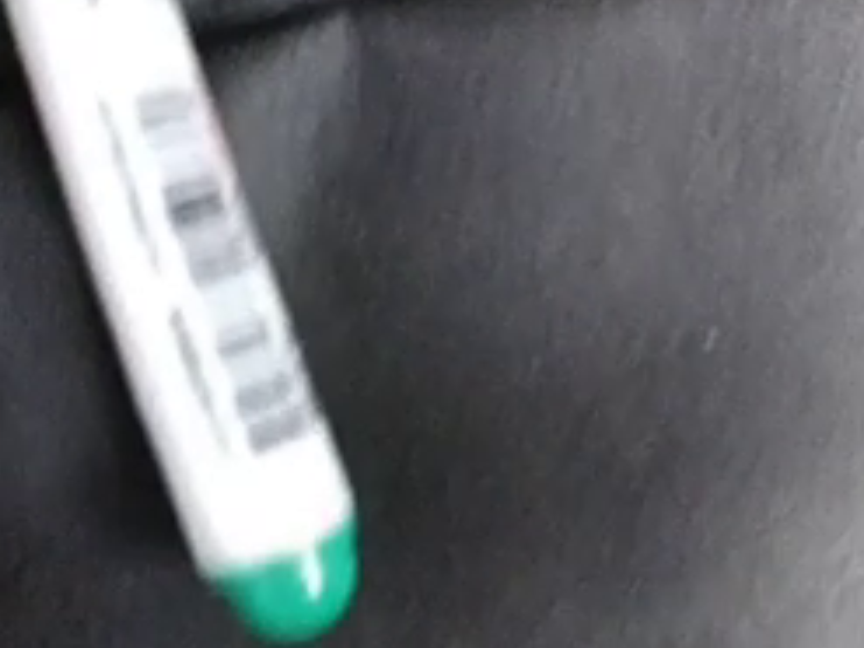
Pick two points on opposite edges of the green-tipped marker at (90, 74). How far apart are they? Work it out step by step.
Real span: about 1.1 cm
Edge pixels: (32, 94), (192, 41)
Apparent span = sqrt((192 - 32)^2 + (94 - 41)^2) = 169 px
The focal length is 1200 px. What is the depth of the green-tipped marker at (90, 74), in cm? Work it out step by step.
Distance = focal length * real span / apparent span = 1200 * 1.1 / 169 = 7.8 cm
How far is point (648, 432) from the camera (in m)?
0.095
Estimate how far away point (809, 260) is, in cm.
9.4
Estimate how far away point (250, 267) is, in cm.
7.9
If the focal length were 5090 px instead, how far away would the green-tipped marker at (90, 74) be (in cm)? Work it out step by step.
Distance = focal length * real span / apparent span = 5090 * 1.1 / 169 = 33.1 cm
